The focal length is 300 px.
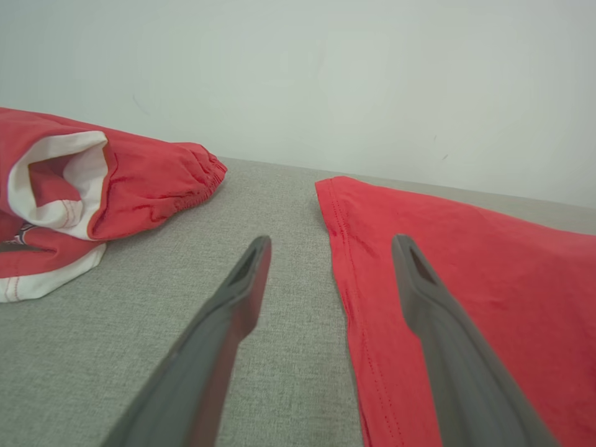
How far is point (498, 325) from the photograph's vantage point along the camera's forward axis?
0.185 metres

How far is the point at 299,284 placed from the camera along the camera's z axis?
0.227 metres

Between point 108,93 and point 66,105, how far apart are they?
0.296 feet

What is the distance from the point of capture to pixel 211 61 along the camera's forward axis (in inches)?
21.03

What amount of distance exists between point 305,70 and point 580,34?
469 millimetres

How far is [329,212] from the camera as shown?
28.0 cm

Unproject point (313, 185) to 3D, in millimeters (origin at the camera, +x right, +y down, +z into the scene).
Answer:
(21, -47, 379)

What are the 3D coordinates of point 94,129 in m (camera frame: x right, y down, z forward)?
(-0.162, -0.075, 0.257)

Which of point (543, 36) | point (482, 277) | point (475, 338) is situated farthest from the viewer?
point (543, 36)

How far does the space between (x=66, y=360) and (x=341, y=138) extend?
1.683 feet

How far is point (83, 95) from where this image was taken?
579 millimetres

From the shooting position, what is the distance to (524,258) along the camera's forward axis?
8.03 inches

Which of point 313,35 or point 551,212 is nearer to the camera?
point 551,212

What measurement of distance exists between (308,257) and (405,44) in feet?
1.440

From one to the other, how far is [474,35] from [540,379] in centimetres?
53.3

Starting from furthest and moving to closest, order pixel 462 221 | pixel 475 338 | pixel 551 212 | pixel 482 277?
pixel 551 212 → pixel 462 221 → pixel 482 277 → pixel 475 338

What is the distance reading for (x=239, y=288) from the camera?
0.086 meters

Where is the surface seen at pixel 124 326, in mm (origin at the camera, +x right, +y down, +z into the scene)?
(-109, 65, 197)

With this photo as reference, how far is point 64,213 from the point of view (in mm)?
219

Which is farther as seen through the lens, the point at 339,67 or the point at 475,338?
the point at 339,67

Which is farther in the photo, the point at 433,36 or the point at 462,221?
the point at 433,36

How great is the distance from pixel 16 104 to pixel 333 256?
2.284 ft

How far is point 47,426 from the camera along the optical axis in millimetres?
151
